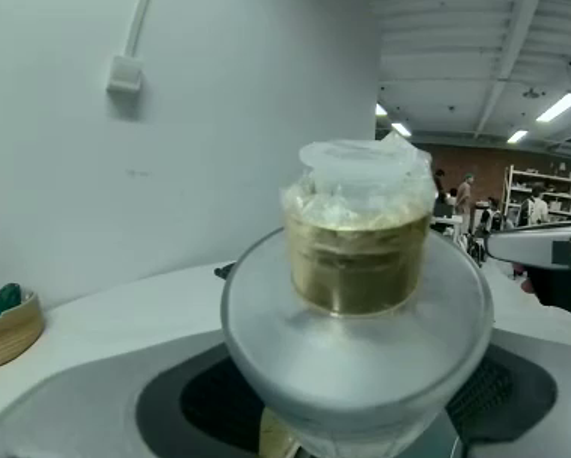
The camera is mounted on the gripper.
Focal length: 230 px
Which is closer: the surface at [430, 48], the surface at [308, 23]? The surface at [308, 23].
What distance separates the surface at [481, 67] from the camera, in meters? About 1.63 m.
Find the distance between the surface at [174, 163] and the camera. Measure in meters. Somewhere near 0.73 m.
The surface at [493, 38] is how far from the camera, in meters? It's 1.13 m away.
